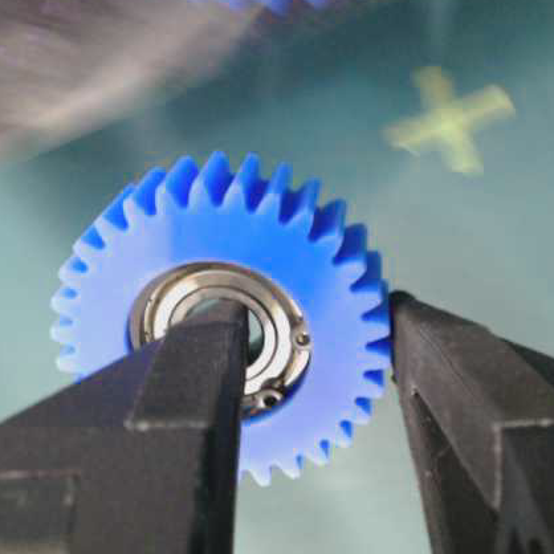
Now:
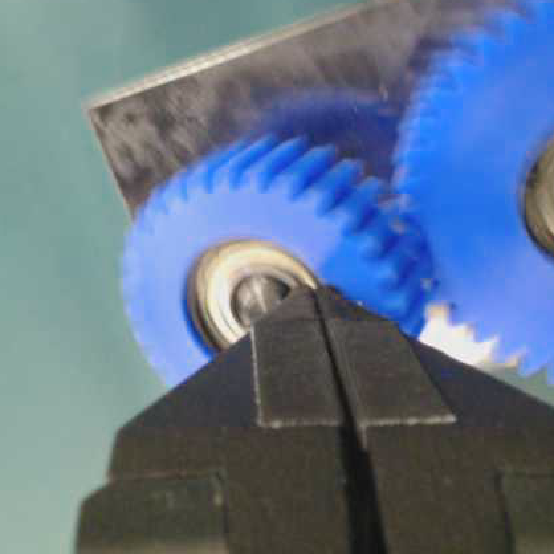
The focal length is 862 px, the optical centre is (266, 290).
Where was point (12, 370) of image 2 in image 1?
out of view
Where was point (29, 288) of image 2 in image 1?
out of view
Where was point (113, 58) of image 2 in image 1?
out of view
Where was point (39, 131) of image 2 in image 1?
out of view
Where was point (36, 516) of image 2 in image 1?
out of view
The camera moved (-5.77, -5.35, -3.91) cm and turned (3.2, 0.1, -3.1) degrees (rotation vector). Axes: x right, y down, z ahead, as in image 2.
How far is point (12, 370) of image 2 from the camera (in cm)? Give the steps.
Same point in image 1: out of view, so can't triangulate
Depth ≈ 28.0 cm
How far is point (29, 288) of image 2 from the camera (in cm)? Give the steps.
Same point in image 1: out of view, so can't triangulate
Depth ≈ 26.7 cm
